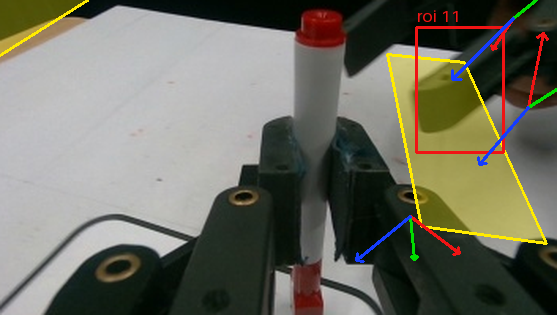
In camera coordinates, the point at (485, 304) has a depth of 36 mm.
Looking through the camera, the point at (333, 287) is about 153 mm away.
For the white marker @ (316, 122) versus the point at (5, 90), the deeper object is the point at (5, 90).
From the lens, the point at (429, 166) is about 221 mm away.
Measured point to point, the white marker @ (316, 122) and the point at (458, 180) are 175 mm apart.
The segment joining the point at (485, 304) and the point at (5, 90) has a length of 371 mm.
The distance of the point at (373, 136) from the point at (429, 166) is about 45 mm.
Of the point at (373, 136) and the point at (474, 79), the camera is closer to the point at (474, 79).
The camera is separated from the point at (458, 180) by 210 mm.
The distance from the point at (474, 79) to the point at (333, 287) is 103 mm.
